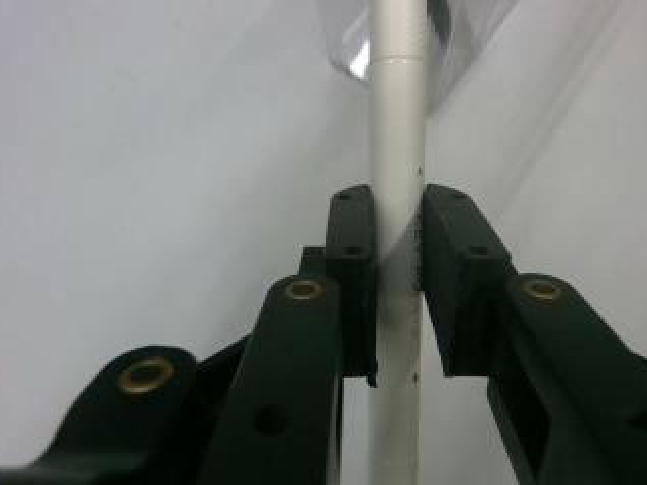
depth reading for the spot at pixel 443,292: 8.6 cm.
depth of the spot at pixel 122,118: 22.2 cm.
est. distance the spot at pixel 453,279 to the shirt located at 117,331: Not visible.
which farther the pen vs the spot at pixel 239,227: The spot at pixel 239,227.
